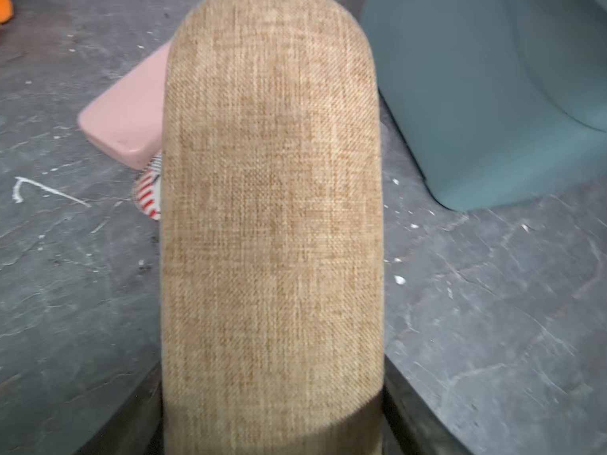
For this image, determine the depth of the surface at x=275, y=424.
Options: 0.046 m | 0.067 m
0.067 m
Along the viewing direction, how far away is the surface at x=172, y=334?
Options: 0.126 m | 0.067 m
0.067 m
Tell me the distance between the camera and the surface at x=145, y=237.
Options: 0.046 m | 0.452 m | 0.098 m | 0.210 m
0.210 m
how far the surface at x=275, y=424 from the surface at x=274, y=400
0.005 m
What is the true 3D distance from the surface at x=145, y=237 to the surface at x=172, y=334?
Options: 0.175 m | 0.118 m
0.175 m
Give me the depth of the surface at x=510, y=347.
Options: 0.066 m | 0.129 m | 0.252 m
0.252 m
